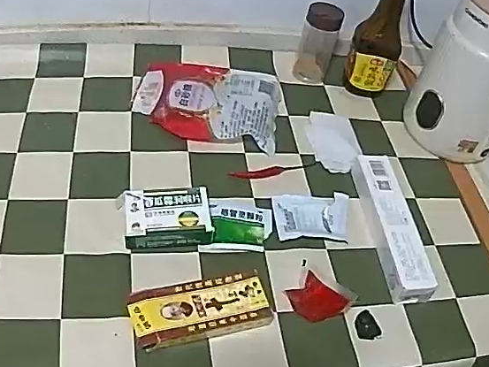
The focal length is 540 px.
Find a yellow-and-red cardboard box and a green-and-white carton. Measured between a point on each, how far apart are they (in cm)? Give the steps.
Yellow-and-red cardboard box: pixel (199, 311), depth ≈ 54.3 cm
Green-and-white carton: pixel (169, 217), depth ≈ 60.3 cm
Offset across the image ≈ 10.5 cm
Depth offset = 60.3 − 54.3 = 6.0 cm
Straight-line distance = √(offset across the image² + depth offset²) = √(10.5² + 6.0²) = 12.1 cm
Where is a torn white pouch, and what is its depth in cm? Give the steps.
Position in the image: (310, 217)
Edges: (274, 217), (347, 217)
Size in pixels = 347 − 274 = 73 px
True size ≈ 9.6 cm
Depth = focal length × true size ÷ size in pixels = 540 × 9.6 ÷ 73 = 71.0 cm
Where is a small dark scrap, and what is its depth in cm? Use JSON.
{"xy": [369, 326], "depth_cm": 59.1}
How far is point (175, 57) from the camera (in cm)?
82.7
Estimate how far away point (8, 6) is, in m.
0.72
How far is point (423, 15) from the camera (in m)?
0.90
